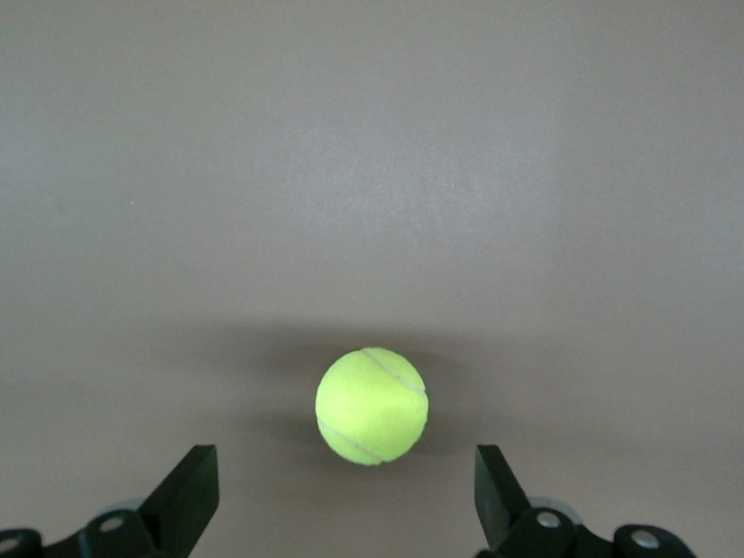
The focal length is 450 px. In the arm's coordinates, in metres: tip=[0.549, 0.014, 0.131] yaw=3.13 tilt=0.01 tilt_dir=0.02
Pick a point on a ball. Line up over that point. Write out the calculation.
Ball: pixel (372, 406)
Spot straight below the gripper: (358, 382)
Error right in the image ≈ 0.007 m
Error up in the image ≈ -0.013 m
Image right, in the arm's axes = (cos(yaw), sin(yaw)) = (cos(3.13), sin(3.13)) = (-1.000, 0.012)
Image up, in the arm's axes = (-sin(yaw), cos(yaw)) = (-0.012, -1.000)
Move = error right * image right + error up * image up = 0.007 * (-1.000, 0.012) + (-0.013) * (-0.012, -1.000) = (-0.007, 0.013) m
Target = tip + move = (0.549, 0.014) + (-0.007, 0.013) = (0.542, 0.027) m
Distance to move = sqrt((-0.007)^2 + 0.013^2) = 0.015 m
Lined up before moving (within 0.02 m)? 0.015 < 0.02, so yes
